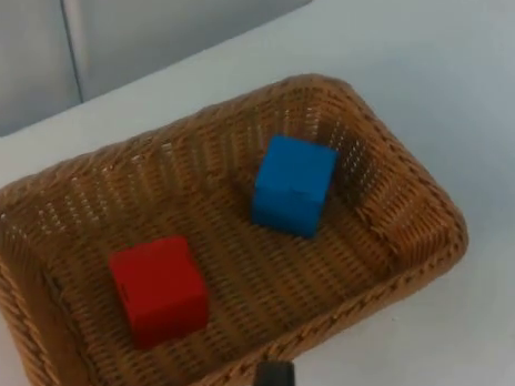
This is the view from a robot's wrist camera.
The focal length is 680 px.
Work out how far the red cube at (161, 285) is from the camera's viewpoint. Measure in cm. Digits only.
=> 42
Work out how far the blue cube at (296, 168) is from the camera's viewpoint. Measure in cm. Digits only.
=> 48
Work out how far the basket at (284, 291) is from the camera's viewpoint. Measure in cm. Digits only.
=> 48
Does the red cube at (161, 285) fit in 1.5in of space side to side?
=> nope
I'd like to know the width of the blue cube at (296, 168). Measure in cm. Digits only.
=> 5
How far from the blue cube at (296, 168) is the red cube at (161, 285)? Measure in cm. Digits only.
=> 13
